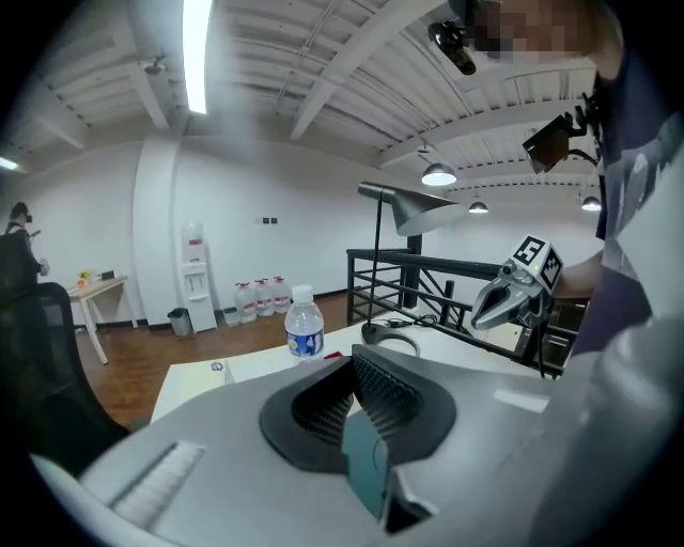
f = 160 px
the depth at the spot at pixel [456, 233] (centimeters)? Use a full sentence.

The spot at pixel [456, 233] is at a depth of 415.9 centimeters.

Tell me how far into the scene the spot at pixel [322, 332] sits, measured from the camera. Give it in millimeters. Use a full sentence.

Along the camera's viewing axis, the spot at pixel [322, 332] is 259 millimeters out.

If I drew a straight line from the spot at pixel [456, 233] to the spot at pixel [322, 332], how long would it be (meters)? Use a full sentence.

The 3D distance between the spot at pixel [456, 233] and the spot at pixel [322, 332] comes to 5.234 meters.

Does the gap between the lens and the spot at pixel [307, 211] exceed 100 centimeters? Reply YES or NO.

YES

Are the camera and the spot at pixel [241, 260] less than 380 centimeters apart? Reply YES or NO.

YES

